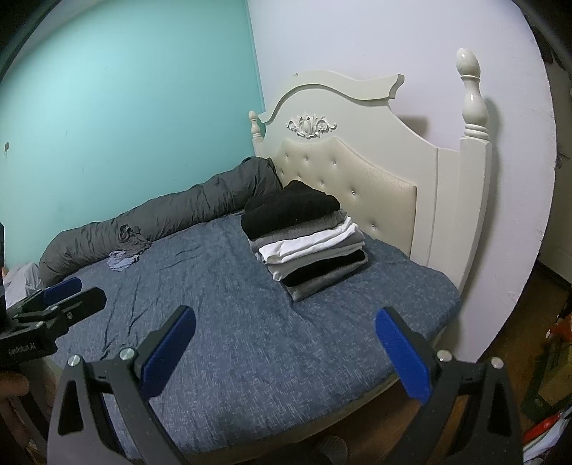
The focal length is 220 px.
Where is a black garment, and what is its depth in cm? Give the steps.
Pixel: (299, 204)
Edge pixels: (241, 221), (324, 192)
Apparent size = √((324 − 241)² + (221 − 192)²) = 88 px
Physical size ≈ 20.7 cm
Distance = focal length × physical size ÷ apparent size = 220 × 20.7 ÷ 88 = 51.8 cm
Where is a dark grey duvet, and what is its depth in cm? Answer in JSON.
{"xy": [267, 363], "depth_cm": 40.1}
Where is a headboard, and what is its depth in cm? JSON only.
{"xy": [334, 134], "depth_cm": 71.8}
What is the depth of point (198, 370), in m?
0.405
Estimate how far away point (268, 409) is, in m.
0.308
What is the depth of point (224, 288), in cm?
66.9
